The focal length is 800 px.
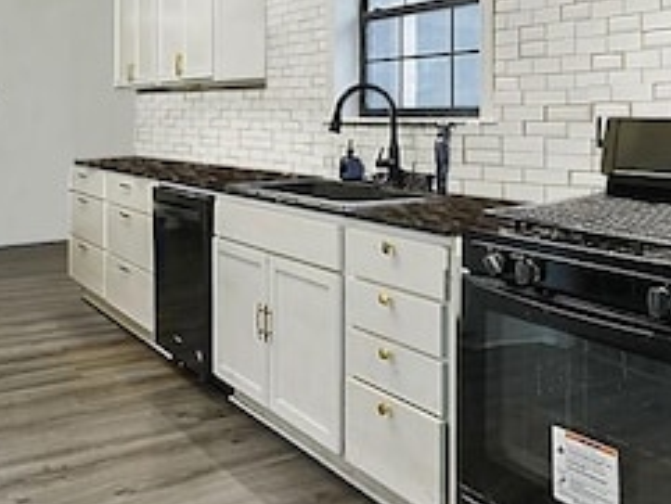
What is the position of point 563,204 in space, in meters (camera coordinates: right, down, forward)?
(0.59, -0.14, 2.20)

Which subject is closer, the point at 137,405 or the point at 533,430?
the point at 533,430

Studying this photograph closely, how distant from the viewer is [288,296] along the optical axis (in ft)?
9.15

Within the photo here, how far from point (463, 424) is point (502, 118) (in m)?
1.16

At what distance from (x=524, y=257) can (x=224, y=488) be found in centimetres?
132

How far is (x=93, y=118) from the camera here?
7040 mm

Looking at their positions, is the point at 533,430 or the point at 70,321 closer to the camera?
the point at 533,430

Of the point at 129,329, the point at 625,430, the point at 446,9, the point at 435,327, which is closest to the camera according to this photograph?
the point at 625,430

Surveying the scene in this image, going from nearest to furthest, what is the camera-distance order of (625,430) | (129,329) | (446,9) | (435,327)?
1. (625,430)
2. (435,327)
3. (446,9)
4. (129,329)

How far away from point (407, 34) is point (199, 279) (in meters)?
1.37

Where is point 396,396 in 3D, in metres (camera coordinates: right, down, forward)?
(0.16, 0.38, 2.33)

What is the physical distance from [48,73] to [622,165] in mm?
5878

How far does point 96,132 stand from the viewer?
704cm

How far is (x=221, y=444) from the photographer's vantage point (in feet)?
9.71

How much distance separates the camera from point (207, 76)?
4.17 meters

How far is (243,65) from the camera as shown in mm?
4074

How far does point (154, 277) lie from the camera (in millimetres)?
3765

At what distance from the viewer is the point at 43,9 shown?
22.3 feet

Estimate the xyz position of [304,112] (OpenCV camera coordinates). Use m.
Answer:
(-0.16, -0.69, 3.88)

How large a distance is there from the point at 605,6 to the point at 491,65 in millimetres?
470

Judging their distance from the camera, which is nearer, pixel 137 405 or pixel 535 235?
pixel 535 235

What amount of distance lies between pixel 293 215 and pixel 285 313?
342 mm

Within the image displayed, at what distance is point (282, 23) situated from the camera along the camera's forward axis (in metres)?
3.96
